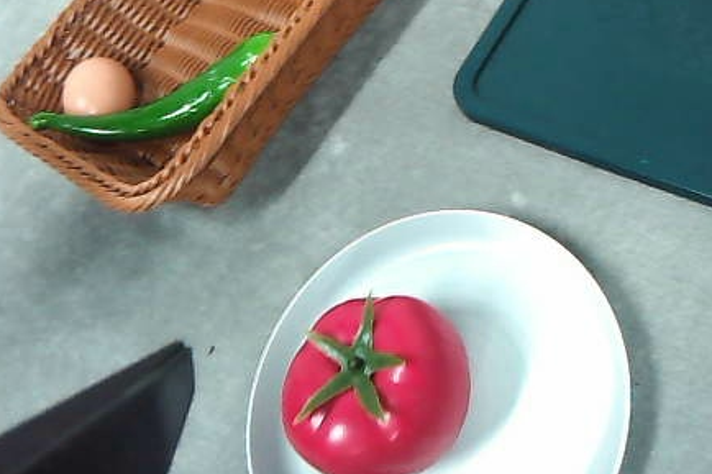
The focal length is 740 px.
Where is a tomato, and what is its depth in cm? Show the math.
Location: (378, 381)
Edges: (282, 389), (470, 389)
Size in pixels = 470 - 282 = 188 px
Real size ≈ 8.1 cm
Depth = focal length × real size / size in pixels = 740 × 8.1 / 188 = 31.9 cm
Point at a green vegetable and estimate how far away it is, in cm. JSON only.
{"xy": [187, 105], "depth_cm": 45.6}
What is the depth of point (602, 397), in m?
0.321
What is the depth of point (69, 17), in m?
0.495
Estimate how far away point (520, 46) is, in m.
0.435
